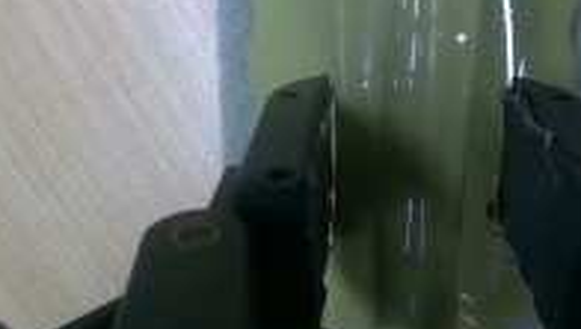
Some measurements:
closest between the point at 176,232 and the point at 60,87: point at 176,232
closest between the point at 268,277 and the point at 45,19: point at 268,277
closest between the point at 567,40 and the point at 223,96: point at 567,40
